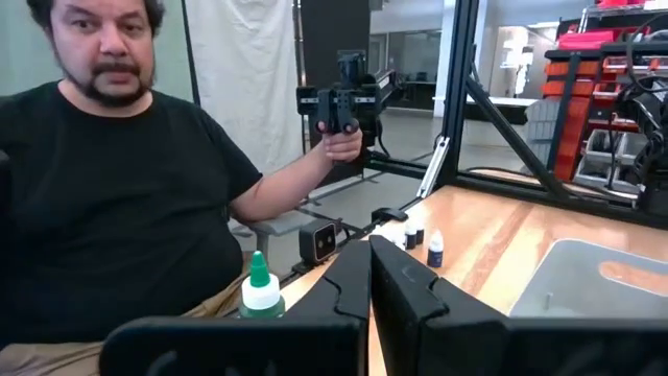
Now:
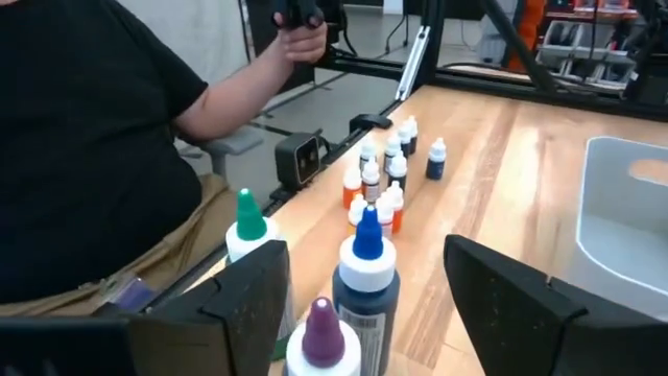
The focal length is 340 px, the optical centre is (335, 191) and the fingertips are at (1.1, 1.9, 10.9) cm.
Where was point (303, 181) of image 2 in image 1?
[319, 258]
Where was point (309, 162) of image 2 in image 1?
[326, 244]
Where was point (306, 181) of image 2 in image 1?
[322, 259]
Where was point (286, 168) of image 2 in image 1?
[306, 247]
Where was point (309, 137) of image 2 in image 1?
[328, 223]
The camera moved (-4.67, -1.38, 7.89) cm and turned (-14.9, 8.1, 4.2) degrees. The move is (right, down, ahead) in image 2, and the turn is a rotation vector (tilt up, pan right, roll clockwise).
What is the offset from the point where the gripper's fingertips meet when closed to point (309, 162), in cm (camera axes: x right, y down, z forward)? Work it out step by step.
Match in image 1: (326, 244)
Lens distortion: small
Corrected for the turn = (326, 244) rotated by (14.9, -8.1, -4.2) degrees = (278, 157)
Disparity in x = 278 − 309 = -31 px
Pixels from centre = 278 − 335 = -57 px
Depth = (focal length × move right − pixels from centre × move ahead) / disparity = (340 × (-4.67) − (-57) × 7.89) / (-31) = (-1587.8 − (-449.73)) / (-31) = -1138.07 / (-31) = 36.7 cm
Right of the camera = (x − centre x) × depth / focal length = (309 − 335) × 36.7 / 340 = -2.8 cm
Down from the camera = (y − centre y) × depth / focal length = (162 − 191) × 36.7 / 340 = -3.1 cm
From the fingertips = (right, down, depth) − fingertips = (-2.8, -3.1, 36.7) − (1.1, 1.9, 10.9) = (-3.9, -5.0, 25.8) cm
Is that point where the fingertips would close? no
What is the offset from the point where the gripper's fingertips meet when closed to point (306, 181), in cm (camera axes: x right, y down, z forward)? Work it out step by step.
Match in image 1: (322, 259)
Lens distortion: small
Corrected for the turn = (322, 259) rotated by (14.9, -8.1, -4.2) degrees = (276, 172)
Disparity in x = 276 − 306 = -30 px
Pixels from centre = 276 − 335 = -59 px
Depth = (focal length × move right − pixels from centre × move ahead) / disparity = (340 × (-4.67) − (-59) × 7.89) / (-30) = (-1587.8 − (-465.51)) / (-30) = -1122.29 / (-30) = 37.4 cm
Right of the camera = (x − centre x) × depth / focal length = (306 − 335) × 37.4 / 340 = -3.2 cm
Down from the camera = (y − centre y) × depth / focal length = (181 − 191) × 37.4 / 340 = -1.1 cm
From the fingertips = (right, down, depth) − fingertips = (-3.2, -1.1, 37.4) − (1.1, 1.9, 10.9) = (-4.3, -3.0, 26.5) cm
Is that point where the fingertips would close? no
